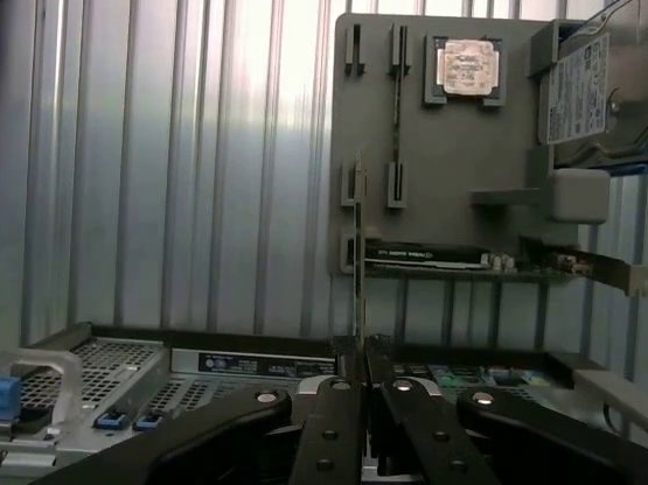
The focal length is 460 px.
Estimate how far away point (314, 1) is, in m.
0.382
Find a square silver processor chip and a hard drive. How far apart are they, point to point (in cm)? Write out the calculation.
Square silver processor chip: at (469, 60), depth: about 36.2 cm
Hard drive: at (610, 100), depth: about 27.7 cm
Difference across the image: about 7.9 cm
Depth difference = 36.2 - 27.7 = 8.5 cm
Distance = sqrt(difference across the image^2 + depth difference^2) = sqrt(7.9^2 + 8.5^2) = 11.6 cm
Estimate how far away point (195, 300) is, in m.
0.383
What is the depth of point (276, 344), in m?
0.369
